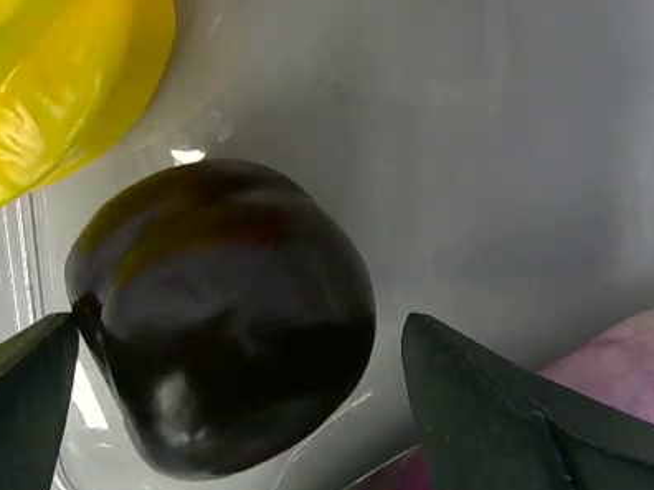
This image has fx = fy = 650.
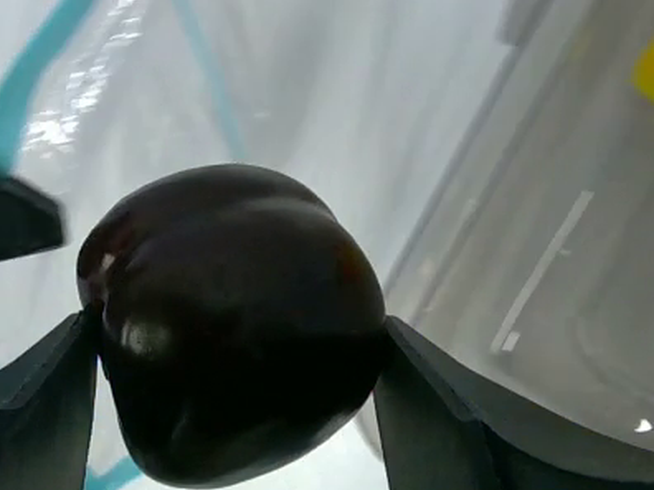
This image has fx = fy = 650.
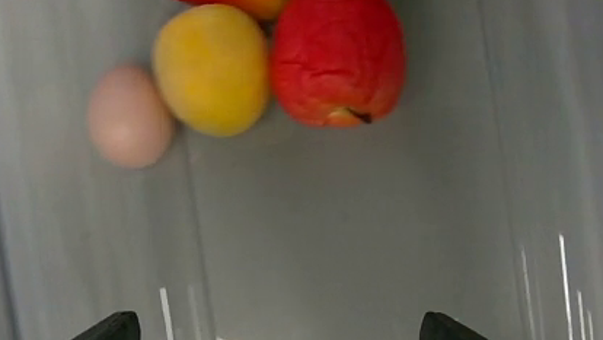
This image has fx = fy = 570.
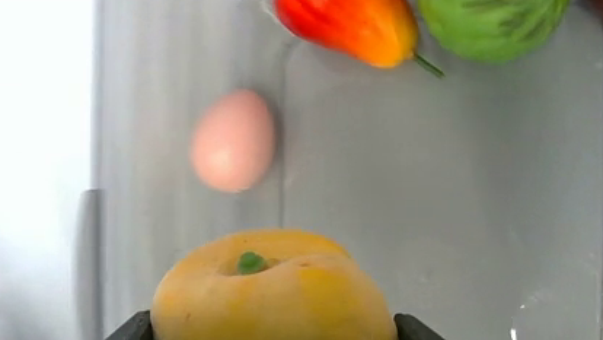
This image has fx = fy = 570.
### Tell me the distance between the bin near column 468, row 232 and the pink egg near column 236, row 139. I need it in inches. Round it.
5 in

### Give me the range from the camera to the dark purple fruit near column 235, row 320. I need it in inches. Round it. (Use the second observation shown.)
5 in

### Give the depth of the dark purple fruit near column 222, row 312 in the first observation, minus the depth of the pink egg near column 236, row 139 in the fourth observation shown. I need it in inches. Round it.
-8 in

